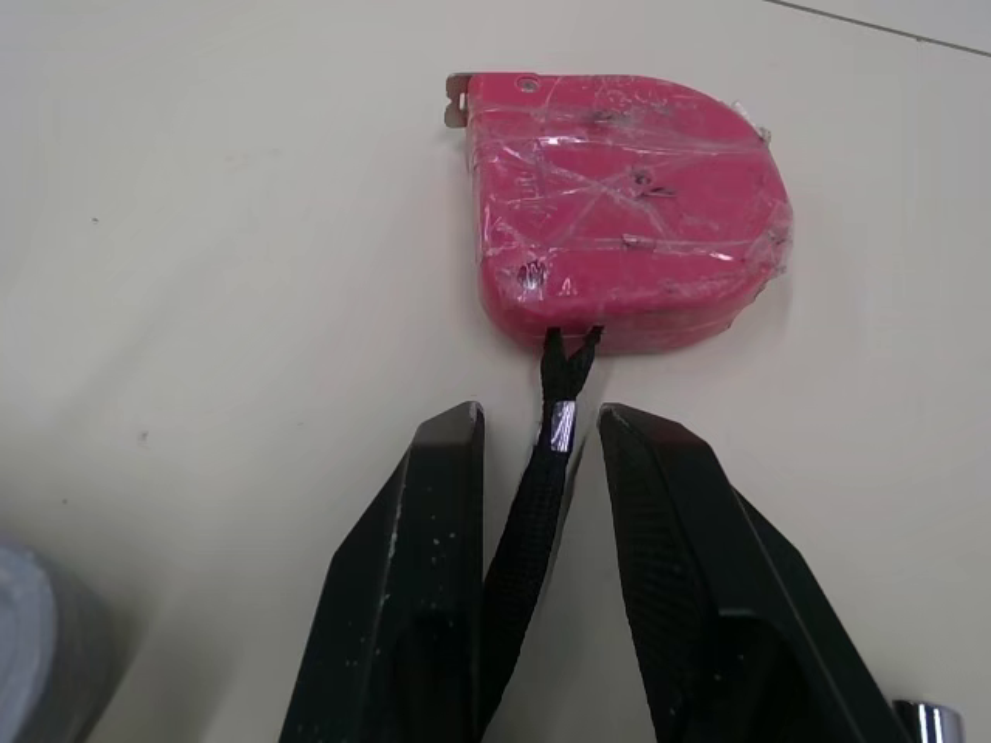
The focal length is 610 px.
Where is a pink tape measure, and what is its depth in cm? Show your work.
Position in the image: (620, 202)
Endpoints: (474, 214), (792, 214)
Size in pixels = 792 − 474 = 318 px
Actual size ≈ 5.7 cm
Depth = focal length × actual size / size in pixels = 610 × 5.7 / 318 = 10.9 cm
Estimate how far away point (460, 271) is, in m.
0.120
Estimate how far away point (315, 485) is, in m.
0.097
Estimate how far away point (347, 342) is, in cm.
11.1
